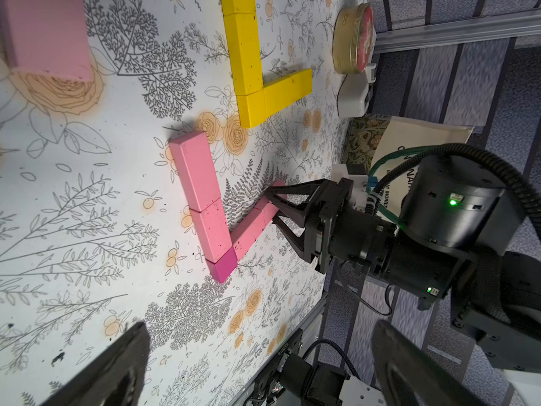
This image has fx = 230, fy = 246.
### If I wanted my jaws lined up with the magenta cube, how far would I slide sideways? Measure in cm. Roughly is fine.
left by 4

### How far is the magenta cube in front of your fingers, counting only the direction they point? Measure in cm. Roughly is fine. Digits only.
13

